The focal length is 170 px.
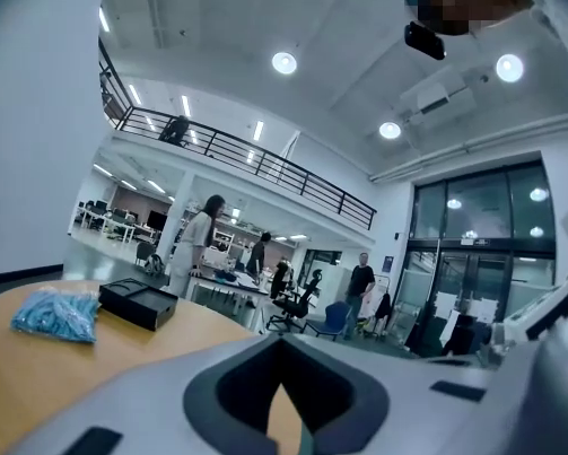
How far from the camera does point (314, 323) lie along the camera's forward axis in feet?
6.724

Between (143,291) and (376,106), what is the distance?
17.313ft

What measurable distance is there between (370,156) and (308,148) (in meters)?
2.019

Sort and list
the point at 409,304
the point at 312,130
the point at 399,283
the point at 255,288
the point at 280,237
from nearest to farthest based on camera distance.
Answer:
the point at 255,288
the point at 409,304
the point at 399,283
the point at 312,130
the point at 280,237

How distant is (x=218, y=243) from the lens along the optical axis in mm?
4382

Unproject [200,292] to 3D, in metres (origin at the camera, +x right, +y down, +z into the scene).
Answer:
(-1.552, 1.180, 2.797)

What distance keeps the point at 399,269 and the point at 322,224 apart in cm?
232.6

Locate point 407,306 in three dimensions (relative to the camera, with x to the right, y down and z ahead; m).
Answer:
(3.041, 1.856, 3.346)

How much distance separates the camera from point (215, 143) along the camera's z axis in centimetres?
364.1

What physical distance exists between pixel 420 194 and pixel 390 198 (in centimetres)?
90.2

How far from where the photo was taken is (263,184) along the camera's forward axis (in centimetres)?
376.8

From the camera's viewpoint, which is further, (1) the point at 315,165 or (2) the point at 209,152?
(1) the point at 315,165

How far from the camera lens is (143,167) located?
11.101ft

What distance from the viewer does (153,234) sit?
14.006ft

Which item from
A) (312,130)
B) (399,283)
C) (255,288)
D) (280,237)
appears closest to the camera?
(255,288)

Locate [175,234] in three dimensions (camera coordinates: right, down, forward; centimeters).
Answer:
(-220.2, 9.2, 313.2)

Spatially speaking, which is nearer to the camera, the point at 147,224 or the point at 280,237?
the point at 147,224

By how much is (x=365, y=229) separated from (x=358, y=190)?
125.7 centimetres

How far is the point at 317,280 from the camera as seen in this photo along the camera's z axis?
2.687m

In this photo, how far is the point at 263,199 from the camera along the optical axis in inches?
150.73

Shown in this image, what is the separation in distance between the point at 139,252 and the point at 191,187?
1680mm

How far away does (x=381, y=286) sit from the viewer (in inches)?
150.85
